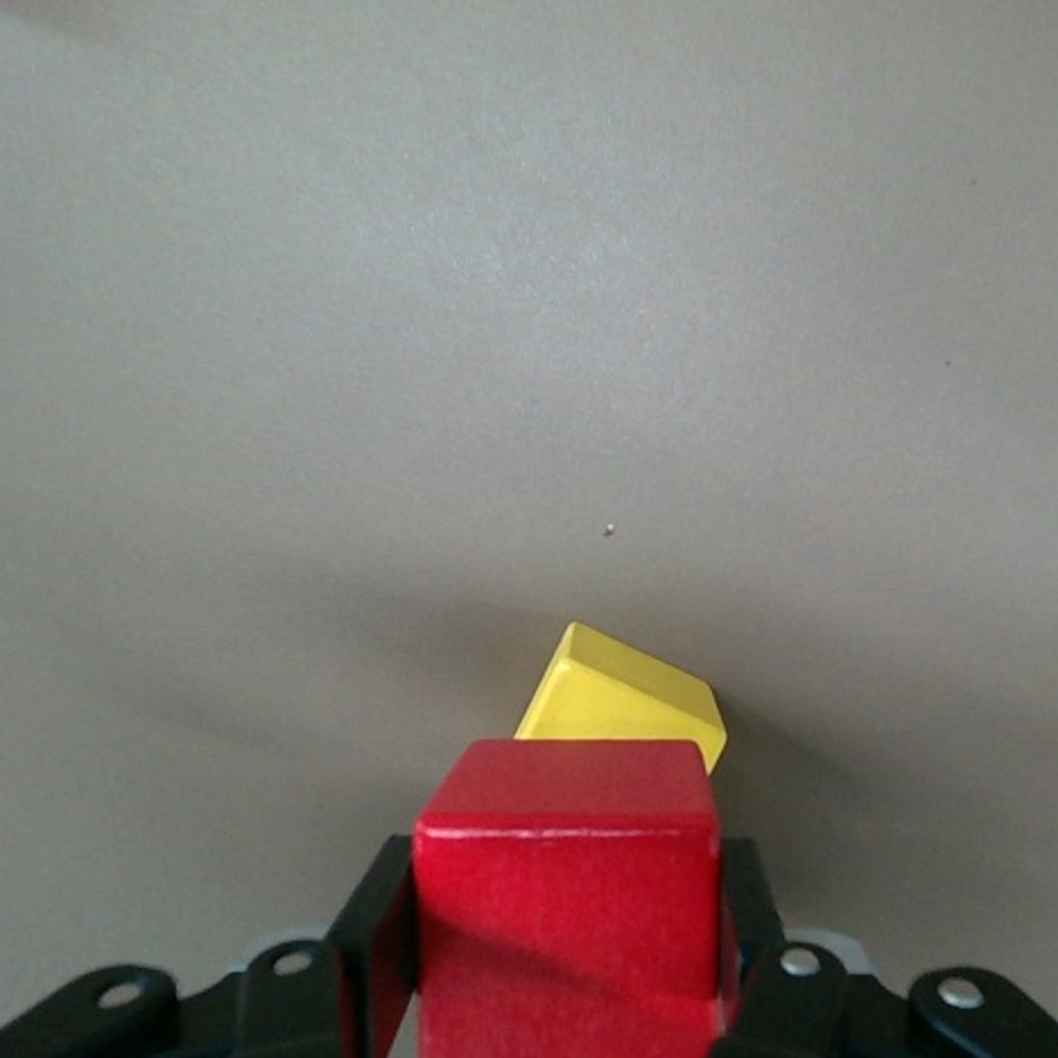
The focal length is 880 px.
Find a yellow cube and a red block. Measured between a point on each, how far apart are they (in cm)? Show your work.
Yellow cube: at (622, 704), depth: about 22.8 cm
Red block: at (568, 900), depth: about 13.6 cm
Gap across the image: about 1.7 cm
Depth gap = 22.8 - 13.6 = 9.2 cm
Distance = sqrt(gap across the image^2 + depth gap^2) = sqrt(1.7^2 + 9.2^2) = 9.4 cm
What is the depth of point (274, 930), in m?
0.29
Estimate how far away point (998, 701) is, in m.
0.28
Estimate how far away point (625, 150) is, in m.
0.26
